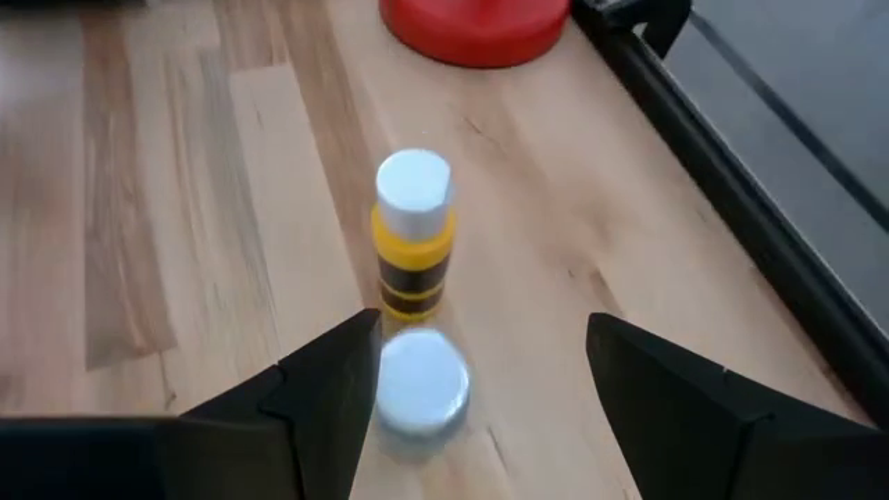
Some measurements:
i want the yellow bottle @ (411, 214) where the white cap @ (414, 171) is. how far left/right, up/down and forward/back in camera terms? right 0.0 inches; up 0.6 inches; forward 0.2 inches
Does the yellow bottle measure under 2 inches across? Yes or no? yes
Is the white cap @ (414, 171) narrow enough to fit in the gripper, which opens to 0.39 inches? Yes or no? no
